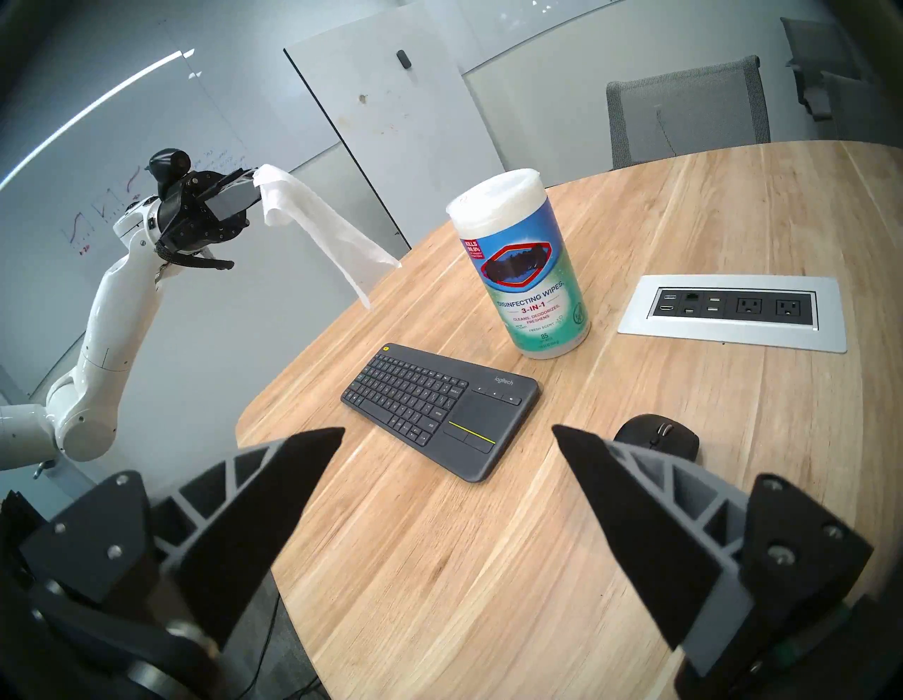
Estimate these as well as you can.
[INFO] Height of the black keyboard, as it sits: 2.1 cm
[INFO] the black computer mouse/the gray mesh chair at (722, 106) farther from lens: The gray mesh chair
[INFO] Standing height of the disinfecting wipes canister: 21.4 cm
